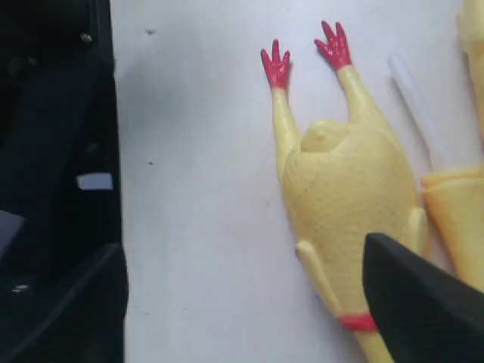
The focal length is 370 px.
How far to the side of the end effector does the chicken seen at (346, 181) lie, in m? right by 0.062
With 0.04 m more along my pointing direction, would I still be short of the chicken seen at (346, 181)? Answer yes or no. yes
